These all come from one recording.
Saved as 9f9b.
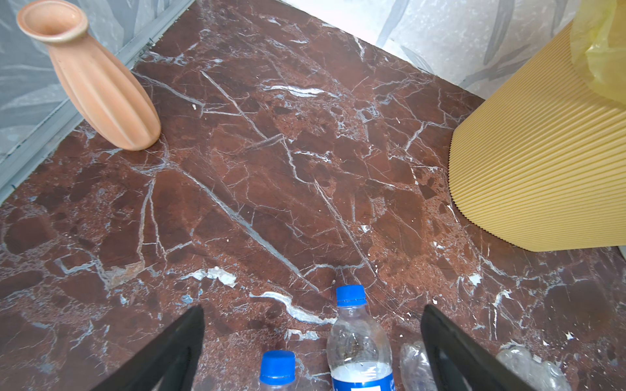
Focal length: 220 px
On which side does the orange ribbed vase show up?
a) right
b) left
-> a)
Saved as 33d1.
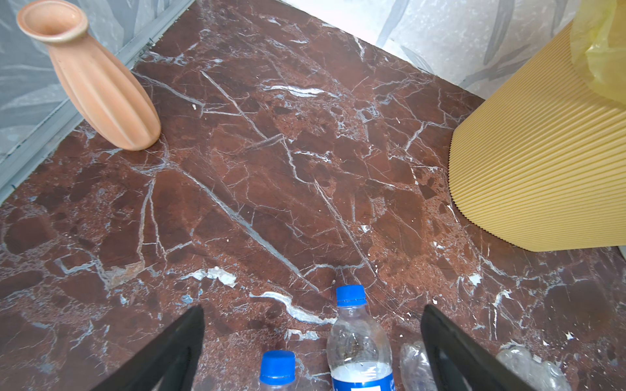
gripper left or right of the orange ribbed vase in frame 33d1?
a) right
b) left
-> b)
